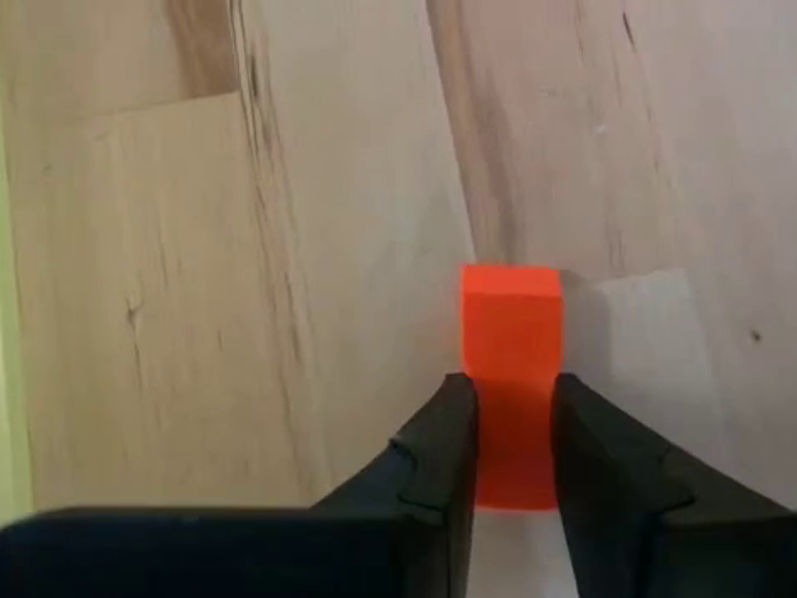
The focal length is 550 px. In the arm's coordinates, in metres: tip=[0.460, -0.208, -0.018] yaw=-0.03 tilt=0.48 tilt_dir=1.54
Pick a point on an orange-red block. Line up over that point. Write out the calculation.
Orange-red block: at (509, 329)
Going straight down, the gripper lands at: (522, 403)
Offset right in the image ≈ -0.003 m
Offset up in the image ≈ 0.013 m
Image right, in the arm's axes = (cos(yaw), sin(yaw)) = (cos(-0.03), sin(-0.03)) = (1.000, -0.030)
Image up, in the arm's axes = (-sin(yaw), cos(yaw)) = (0.030, 1.000)
Move = offset right × image right + offset up × image up = -0.003 × (1.000, -0.030) + 0.013 × (0.030, 1.000) = (-0.003, 0.013) m
Target = tip + move = (0.460, -0.208) + (-0.003, 0.013) = (0.457, -0.195) m
Distance to move = √((-0.003)² + 0.013²) = 0.013 m
Already lined up (within 0.02 m)? 0.013 < 0.02, so yes
